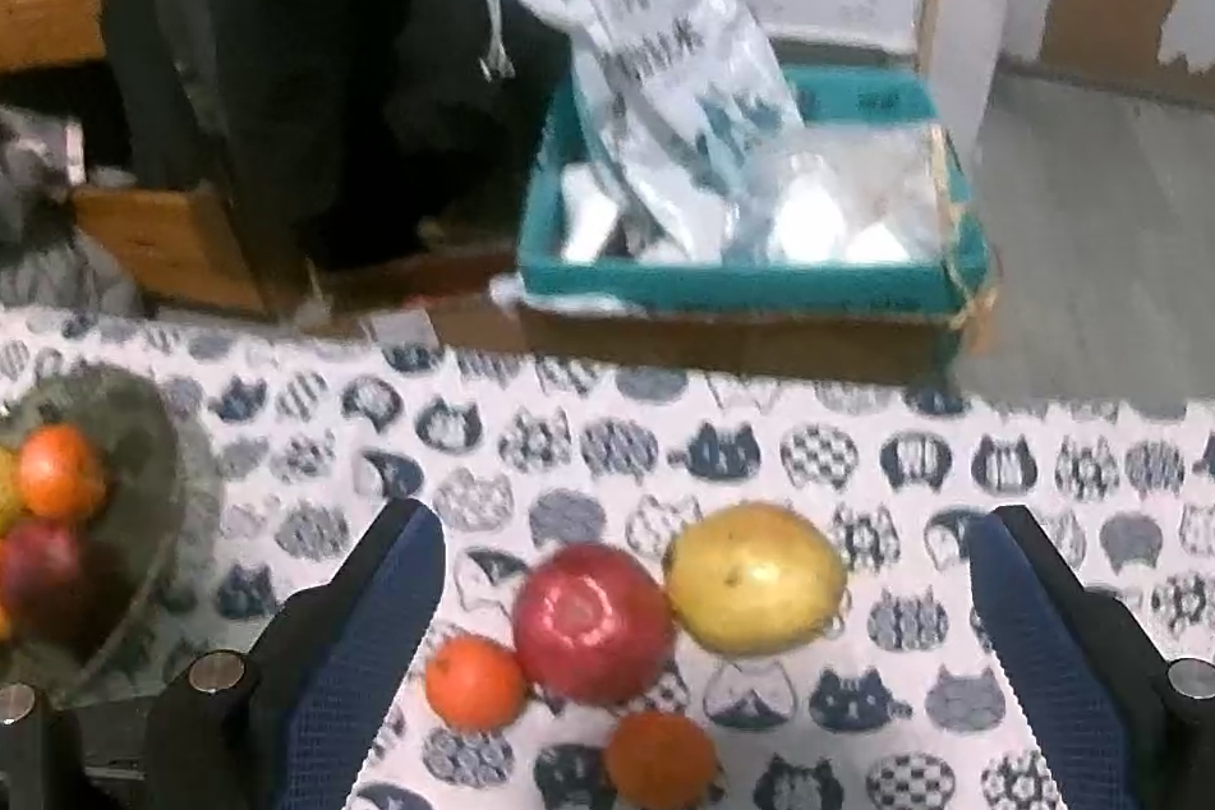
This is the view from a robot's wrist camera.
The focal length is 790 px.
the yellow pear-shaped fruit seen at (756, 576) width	77 mm
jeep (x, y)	Can't see any jeep
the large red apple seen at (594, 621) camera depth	305 mm
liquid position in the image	No liquid in view
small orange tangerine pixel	(475, 681)
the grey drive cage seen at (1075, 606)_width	Not visible
